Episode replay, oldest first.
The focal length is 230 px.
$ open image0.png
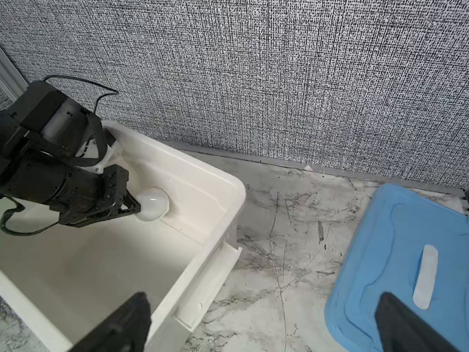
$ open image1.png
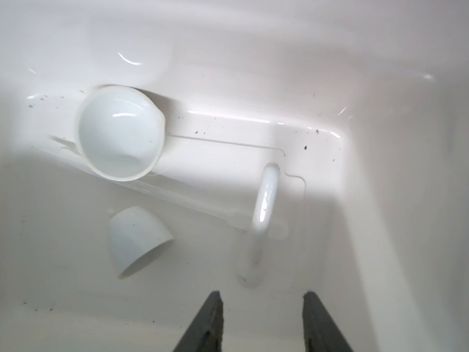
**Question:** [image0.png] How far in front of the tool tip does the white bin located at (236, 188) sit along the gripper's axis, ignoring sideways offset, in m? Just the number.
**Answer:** 0.225

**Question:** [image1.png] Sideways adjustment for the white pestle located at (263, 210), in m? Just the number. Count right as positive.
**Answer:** 0.002

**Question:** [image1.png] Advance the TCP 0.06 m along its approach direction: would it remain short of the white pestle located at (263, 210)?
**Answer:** Yes

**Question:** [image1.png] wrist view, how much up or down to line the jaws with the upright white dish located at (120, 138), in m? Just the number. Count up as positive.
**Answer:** 0.021

